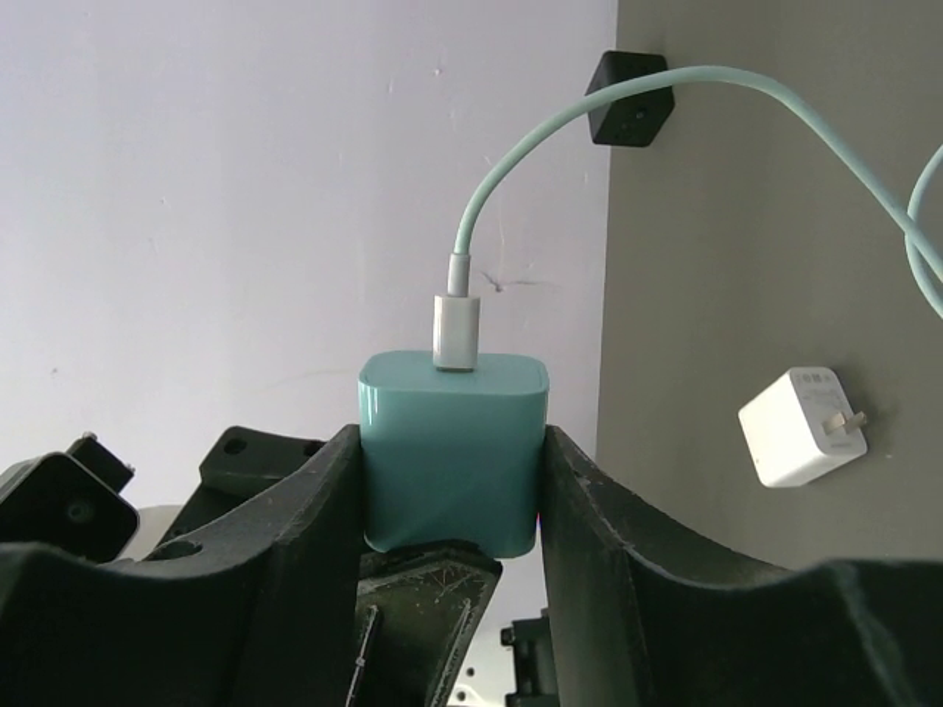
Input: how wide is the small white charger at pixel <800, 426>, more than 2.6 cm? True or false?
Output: True.
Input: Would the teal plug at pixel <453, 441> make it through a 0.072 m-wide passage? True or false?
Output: True.
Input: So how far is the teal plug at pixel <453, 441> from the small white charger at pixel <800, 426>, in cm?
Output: 26.9
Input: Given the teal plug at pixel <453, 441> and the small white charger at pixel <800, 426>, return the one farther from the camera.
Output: small white charger
